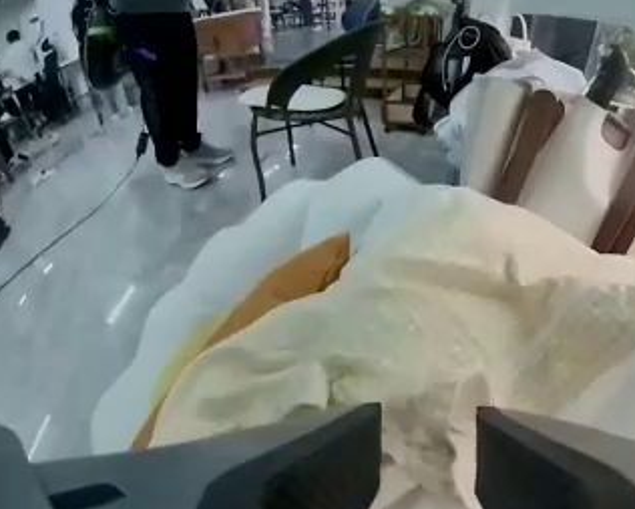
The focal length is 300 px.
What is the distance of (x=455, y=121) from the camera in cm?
56.7

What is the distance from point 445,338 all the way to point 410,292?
4.1cm

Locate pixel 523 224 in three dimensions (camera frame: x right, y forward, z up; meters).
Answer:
(0.147, 0.186, 0.024)

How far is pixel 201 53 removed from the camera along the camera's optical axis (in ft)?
9.80

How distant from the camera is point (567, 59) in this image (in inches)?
25.00

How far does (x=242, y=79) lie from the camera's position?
10.141ft

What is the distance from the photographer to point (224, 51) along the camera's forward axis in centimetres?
291.8

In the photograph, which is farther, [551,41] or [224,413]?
[551,41]

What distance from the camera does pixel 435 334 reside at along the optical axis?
0.16 meters

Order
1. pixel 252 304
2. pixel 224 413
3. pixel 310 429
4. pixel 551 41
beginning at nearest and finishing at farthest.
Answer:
1. pixel 310 429
2. pixel 224 413
3. pixel 252 304
4. pixel 551 41

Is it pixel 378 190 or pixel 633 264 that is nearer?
pixel 633 264

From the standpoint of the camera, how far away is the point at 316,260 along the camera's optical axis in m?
0.34

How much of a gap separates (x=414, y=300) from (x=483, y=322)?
45 millimetres

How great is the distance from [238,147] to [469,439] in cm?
201.9

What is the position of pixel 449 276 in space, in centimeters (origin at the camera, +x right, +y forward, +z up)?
(8.2, 18.1, -1.4)

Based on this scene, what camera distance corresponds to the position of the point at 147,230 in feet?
4.62

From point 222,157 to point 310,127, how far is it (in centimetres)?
59.1

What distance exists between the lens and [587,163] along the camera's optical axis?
25.7 centimetres

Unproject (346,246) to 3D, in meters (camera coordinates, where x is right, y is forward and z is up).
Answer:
(0.031, 0.332, 0.009)

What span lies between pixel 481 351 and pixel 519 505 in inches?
3.79

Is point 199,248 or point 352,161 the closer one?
point 199,248

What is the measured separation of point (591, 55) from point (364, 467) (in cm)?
117.1

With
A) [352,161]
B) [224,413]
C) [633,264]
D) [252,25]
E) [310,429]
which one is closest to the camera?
[310,429]
